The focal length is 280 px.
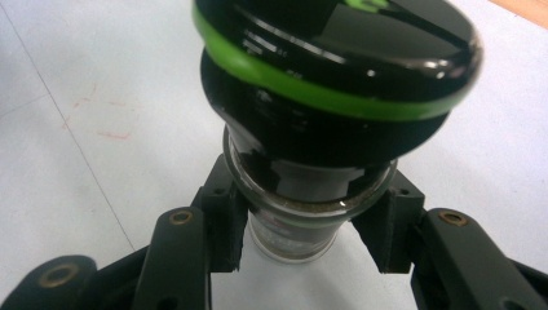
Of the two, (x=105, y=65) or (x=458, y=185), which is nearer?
(x=458, y=185)

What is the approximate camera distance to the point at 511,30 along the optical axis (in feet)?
0.656

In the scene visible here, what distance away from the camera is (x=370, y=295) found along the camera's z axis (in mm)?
121

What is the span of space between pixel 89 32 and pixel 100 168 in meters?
0.117

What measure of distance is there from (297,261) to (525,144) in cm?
14.4

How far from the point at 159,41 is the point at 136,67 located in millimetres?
27

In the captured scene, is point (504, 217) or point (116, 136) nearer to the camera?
point (504, 217)

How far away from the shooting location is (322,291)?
12.2 cm

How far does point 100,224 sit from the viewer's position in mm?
136

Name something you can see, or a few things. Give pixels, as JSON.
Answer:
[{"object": "small glass grinder jar", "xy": [304, 226]}]

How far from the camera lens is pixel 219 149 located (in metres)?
0.156

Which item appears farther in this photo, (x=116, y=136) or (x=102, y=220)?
(x=116, y=136)

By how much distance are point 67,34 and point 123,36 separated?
0.137 ft

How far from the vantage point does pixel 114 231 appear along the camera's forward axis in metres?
0.135

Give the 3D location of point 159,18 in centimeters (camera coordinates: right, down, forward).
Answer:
(-8.6, -10.3, 21.1)

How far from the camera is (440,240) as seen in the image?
0.192 ft

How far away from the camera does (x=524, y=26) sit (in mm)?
201

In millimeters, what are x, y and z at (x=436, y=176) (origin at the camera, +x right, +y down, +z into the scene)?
(86, 11, 148)
